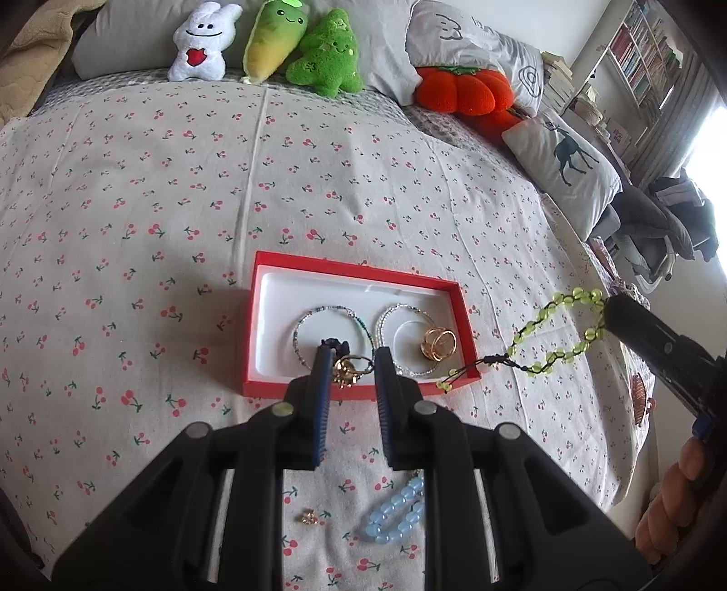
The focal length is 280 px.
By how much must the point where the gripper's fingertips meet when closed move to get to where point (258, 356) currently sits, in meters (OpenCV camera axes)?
(-0.058, 0.010, 0.035)

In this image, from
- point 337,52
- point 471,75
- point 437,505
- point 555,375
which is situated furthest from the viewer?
point 471,75

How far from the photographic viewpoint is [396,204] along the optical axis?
355 mm

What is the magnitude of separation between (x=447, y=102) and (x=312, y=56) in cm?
40.5

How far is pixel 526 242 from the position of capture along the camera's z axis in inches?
17.92

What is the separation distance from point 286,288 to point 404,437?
5.89 inches

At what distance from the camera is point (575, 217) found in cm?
58.4

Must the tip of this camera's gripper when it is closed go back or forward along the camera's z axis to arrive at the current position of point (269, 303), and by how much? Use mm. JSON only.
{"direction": "forward", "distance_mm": 59}

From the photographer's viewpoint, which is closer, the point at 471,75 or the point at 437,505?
the point at 437,505

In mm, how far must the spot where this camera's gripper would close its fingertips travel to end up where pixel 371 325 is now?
86

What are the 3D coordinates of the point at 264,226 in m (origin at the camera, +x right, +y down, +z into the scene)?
(-0.083, -0.058, 0.255)

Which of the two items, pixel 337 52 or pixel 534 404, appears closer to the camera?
pixel 534 404

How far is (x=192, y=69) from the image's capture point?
0.326m

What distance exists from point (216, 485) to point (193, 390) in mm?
132

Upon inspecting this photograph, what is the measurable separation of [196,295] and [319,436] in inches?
6.92

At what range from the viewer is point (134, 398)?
0.140m

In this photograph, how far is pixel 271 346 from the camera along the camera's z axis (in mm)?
176

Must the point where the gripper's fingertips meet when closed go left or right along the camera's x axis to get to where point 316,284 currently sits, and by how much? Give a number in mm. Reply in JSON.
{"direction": "left", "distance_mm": 26}

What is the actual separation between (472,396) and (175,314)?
0.916ft

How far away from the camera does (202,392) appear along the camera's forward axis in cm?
16.7

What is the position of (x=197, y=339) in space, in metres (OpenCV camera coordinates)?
(-0.115, 0.040, 0.185)

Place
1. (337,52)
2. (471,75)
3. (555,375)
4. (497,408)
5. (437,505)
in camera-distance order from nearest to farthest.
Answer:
1. (437,505)
2. (497,408)
3. (555,375)
4. (337,52)
5. (471,75)

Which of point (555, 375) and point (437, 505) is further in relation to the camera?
point (555, 375)

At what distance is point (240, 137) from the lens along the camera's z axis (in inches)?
11.48

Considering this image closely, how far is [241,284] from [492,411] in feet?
0.903

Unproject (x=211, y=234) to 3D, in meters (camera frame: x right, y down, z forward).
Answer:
(-0.128, -0.048, 0.232)

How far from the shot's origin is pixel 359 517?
15.7 cm
